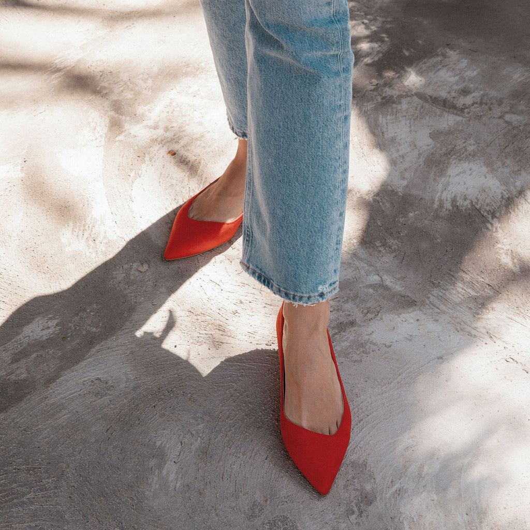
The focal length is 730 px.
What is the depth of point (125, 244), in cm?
111.8
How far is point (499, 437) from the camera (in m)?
0.90
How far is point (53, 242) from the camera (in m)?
1.12
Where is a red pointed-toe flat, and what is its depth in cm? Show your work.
Location: (311, 442)
Edges: (282, 304), (328, 491)
Span in pixels = sqrt((328 - 282)^2 + (491 - 304)^2) = 193 px
Actual span: about 23.0 cm
Distance from the camera = focal length * actual span / span in pixels = 730 * 23.0 / 193 = 87.0 cm
